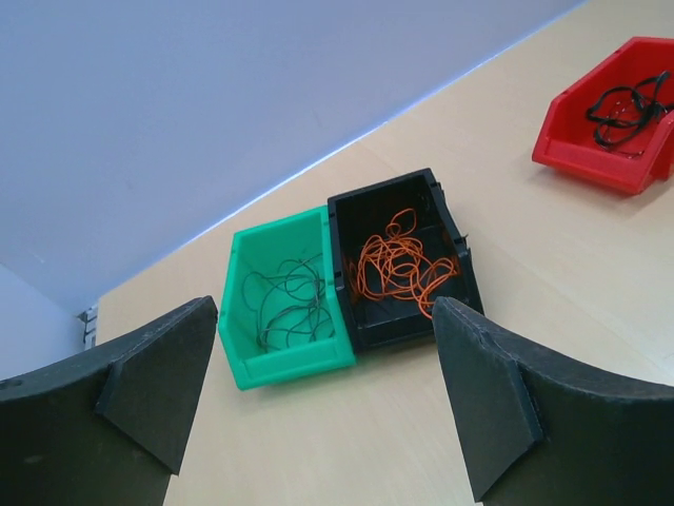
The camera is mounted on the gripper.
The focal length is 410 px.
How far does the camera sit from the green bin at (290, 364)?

389 mm

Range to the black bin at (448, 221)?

374 mm

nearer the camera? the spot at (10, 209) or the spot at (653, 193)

the spot at (653, 193)

